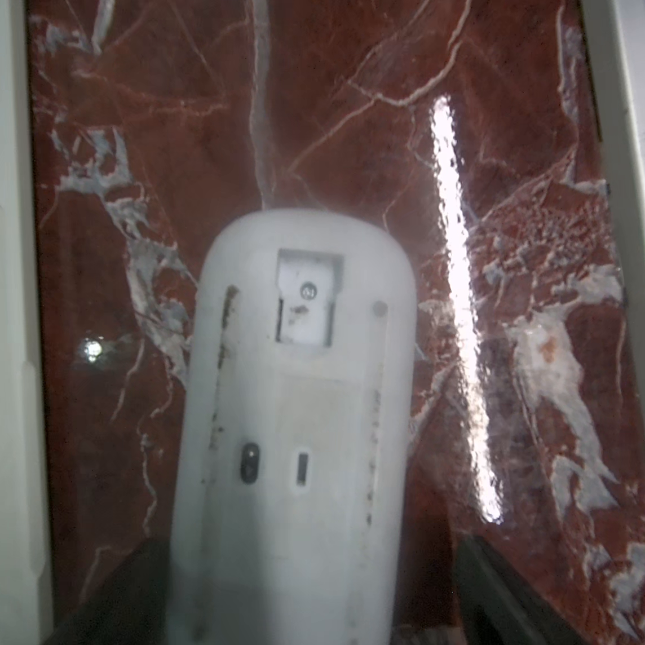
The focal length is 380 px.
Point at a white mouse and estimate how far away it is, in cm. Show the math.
Location: (290, 480)
Edge pixels: (182, 437), (406, 457)
Span in the image = sqrt((406 - 182)^2 + (457 - 437)^2) = 225 px
Physical span ≈ 5.0 cm
Distance from the camera = focal length * physical span / span in the image = 380 * 5.0 / 225 = 8.4 cm
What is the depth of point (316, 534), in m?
0.081
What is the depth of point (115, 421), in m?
0.111
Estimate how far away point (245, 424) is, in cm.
8.2
